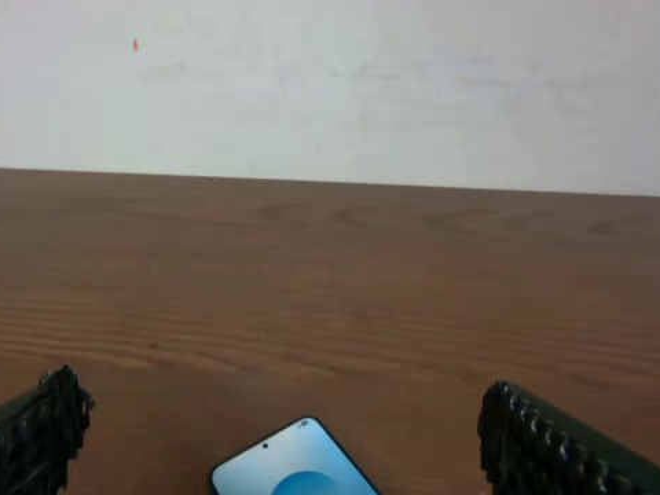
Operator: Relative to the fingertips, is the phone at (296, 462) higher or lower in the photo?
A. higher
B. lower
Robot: B
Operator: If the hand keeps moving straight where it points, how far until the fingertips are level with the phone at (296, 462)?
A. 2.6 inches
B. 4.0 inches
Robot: B
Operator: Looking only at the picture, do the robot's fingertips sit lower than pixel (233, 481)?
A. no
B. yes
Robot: A
